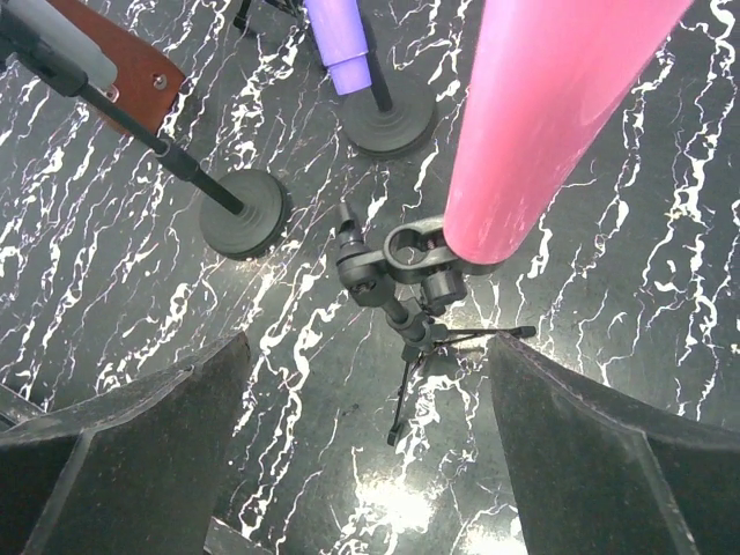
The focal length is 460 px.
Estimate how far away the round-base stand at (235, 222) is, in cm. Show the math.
Actual size ≈ 10.7 cm
Edge pixels: (212, 248), (276, 180)
Apparent size = √((276 − 212)² + (248 − 180)²) = 93 px
Depth = focal length × actual size / apparent size = 460 × 10.7 / 93 = 52.9 cm
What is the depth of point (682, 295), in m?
0.40
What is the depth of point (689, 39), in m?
0.45
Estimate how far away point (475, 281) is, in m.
0.44
